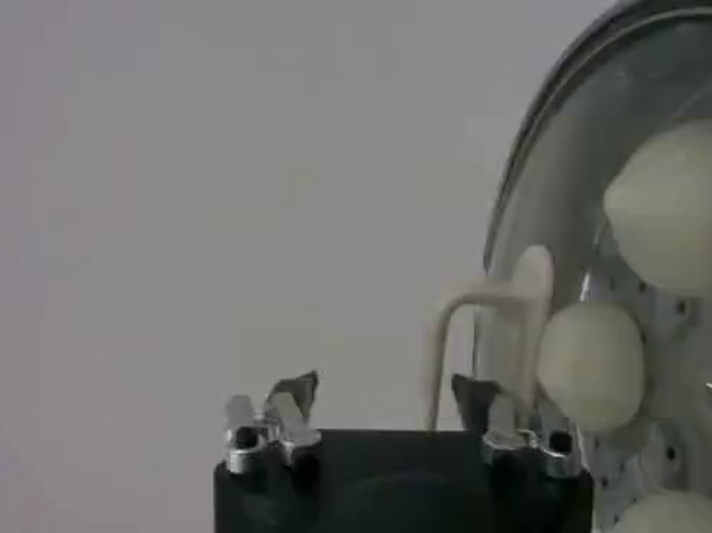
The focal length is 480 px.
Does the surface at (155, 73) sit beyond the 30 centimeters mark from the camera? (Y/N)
Y

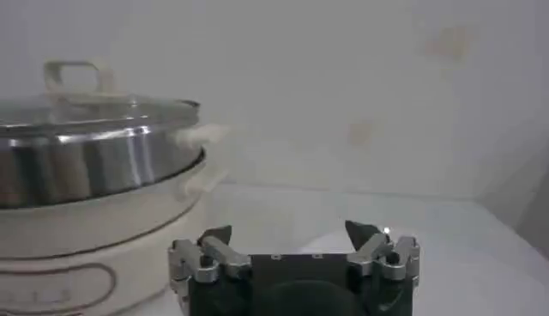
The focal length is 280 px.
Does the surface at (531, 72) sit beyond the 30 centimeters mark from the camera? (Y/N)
Y

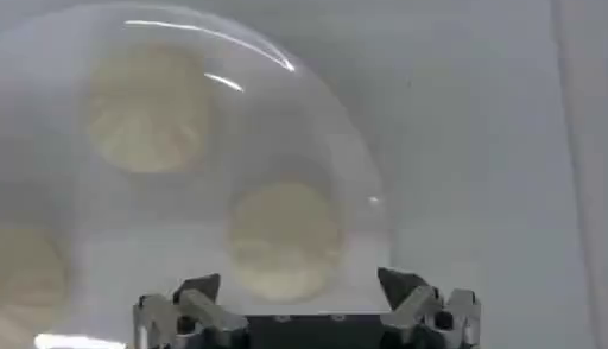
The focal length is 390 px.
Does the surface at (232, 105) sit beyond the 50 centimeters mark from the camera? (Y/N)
N

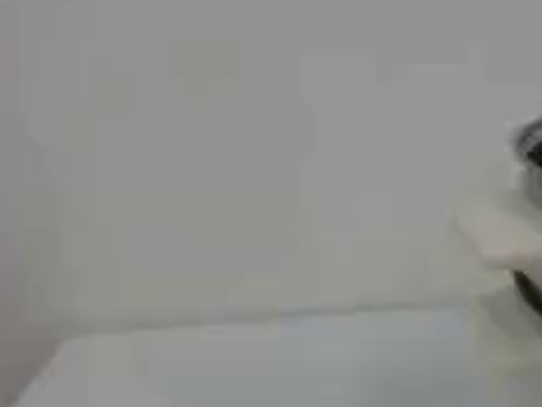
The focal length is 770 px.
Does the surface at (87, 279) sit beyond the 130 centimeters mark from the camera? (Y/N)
N

